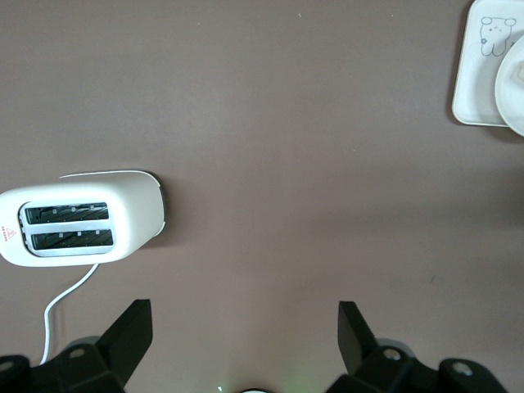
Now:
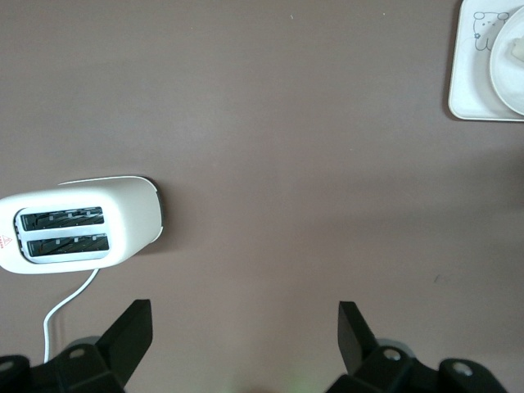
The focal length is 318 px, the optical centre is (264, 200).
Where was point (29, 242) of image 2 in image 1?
[33, 236]
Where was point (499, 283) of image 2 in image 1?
[493, 285]
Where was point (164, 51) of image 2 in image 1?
[171, 46]
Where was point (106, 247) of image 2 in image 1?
[110, 242]
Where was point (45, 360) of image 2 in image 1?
[45, 354]
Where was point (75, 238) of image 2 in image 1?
[79, 232]
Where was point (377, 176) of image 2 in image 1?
[378, 177]
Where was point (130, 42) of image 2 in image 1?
[136, 35]
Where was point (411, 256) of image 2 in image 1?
[409, 257]
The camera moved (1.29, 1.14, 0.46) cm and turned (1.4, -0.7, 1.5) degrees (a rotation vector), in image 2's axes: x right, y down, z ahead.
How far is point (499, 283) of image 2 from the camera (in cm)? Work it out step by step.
In image 1: (493, 285)
Lens distortion: small
Corrected for the turn = (493, 285) rotated by (-1.4, 0.7, -1.5) degrees = (503, 288)
Disparity in y = 288 − 283 = 5 px, too small to triangulate
Estimated depth ≈ 63.3 cm
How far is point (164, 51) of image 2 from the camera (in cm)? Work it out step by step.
In image 1: (171, 46)
Lens distortion: small
Corrected for the turn = (171, 46) rotated by (-1.4, 0.7, -1.5) degrees = (172, 58)
Disparity in x = 172 − 164 = 8 px, too small to triangulate
Estimated depth ≈ 58.0 cm
